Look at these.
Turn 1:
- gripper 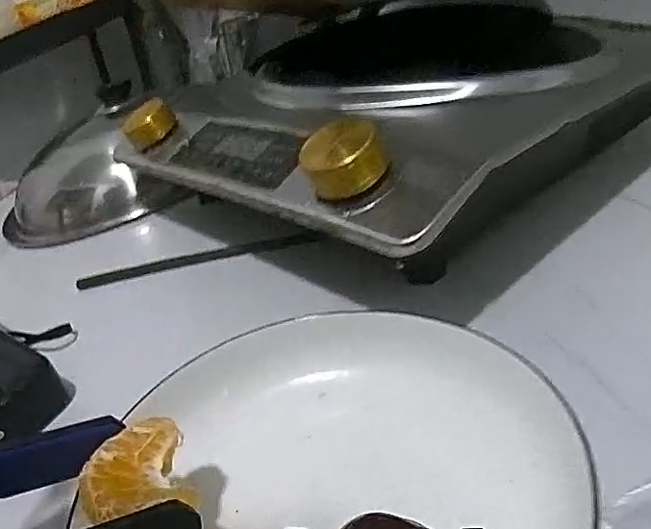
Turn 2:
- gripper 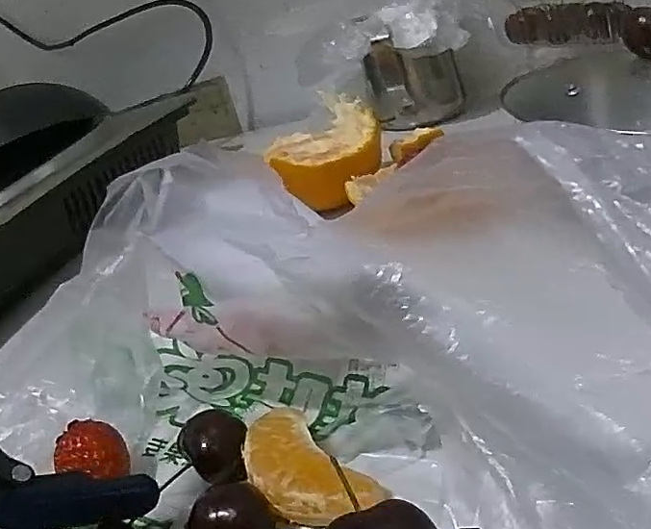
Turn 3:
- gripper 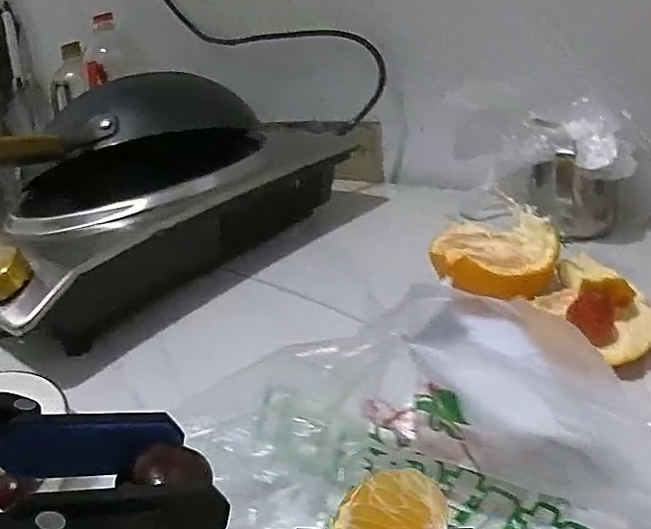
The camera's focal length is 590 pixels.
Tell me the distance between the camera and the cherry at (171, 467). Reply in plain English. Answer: Looks like 15.0cm.
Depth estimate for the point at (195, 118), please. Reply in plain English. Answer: The point at (195, 118) sits about 61.5cm away.
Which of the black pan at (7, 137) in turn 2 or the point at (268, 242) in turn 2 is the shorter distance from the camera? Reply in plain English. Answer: The point at (268, 242) in turn 2 is closer.
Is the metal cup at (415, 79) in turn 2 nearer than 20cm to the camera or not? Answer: No
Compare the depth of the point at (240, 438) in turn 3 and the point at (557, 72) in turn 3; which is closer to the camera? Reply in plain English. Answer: That's the point at (240, 438) in turn 3.
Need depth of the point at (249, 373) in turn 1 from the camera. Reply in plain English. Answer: Approximately 25.1cm.
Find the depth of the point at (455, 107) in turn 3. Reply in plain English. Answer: 64.7cm, roughly.
